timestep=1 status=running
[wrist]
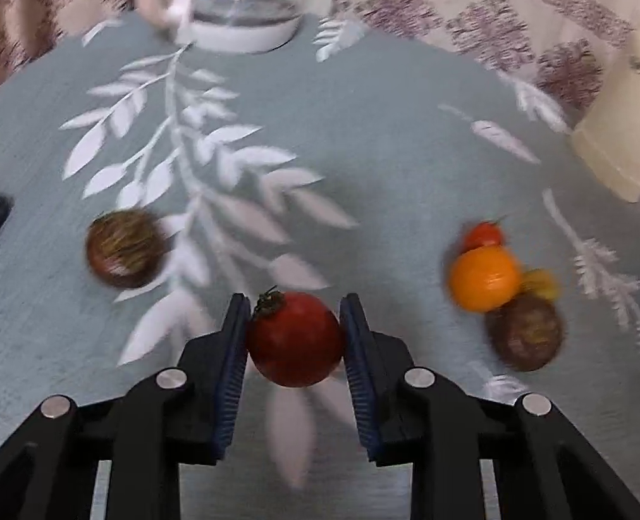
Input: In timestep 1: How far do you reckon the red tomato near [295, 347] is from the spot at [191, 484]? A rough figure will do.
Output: 76mm.
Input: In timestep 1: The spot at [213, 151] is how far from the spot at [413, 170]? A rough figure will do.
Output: 141mm.
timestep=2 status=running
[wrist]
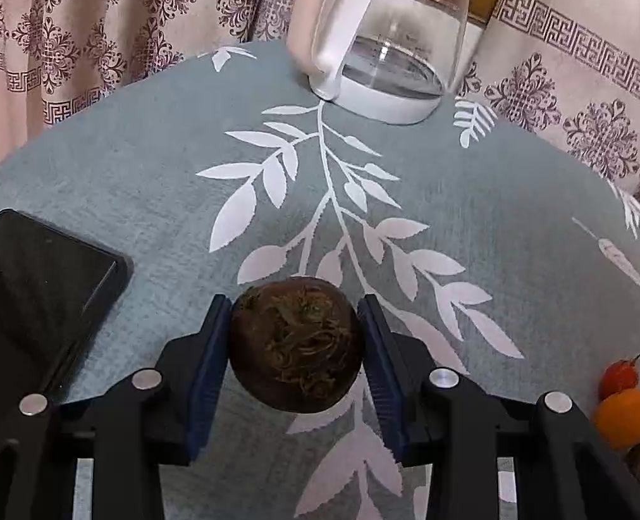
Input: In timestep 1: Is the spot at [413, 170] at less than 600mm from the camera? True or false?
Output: True.
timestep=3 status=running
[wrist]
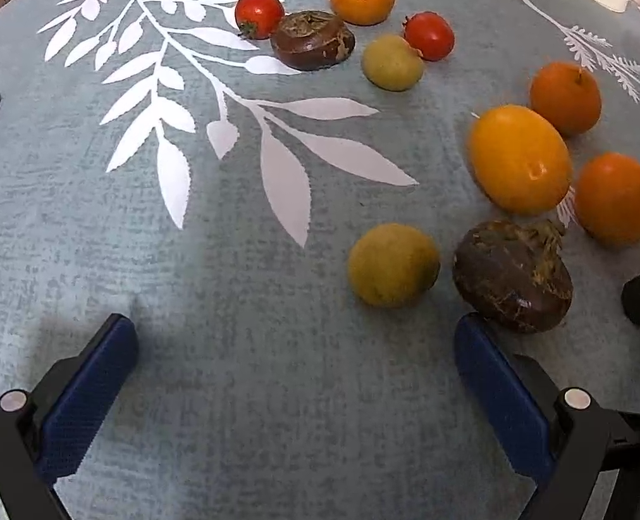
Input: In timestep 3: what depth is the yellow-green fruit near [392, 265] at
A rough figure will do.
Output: 106mm.
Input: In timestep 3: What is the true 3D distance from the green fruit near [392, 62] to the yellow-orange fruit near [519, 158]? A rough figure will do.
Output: 75mm.
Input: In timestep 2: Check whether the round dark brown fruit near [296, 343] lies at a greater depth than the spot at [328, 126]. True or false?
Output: False.
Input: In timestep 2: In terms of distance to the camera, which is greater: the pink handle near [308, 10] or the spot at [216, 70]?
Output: The spot at [216, 70].
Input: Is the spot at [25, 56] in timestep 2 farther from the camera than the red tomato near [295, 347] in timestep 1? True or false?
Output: True.
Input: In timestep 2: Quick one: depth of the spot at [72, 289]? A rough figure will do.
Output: 133mm.
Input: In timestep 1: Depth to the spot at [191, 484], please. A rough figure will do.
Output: 124mm.
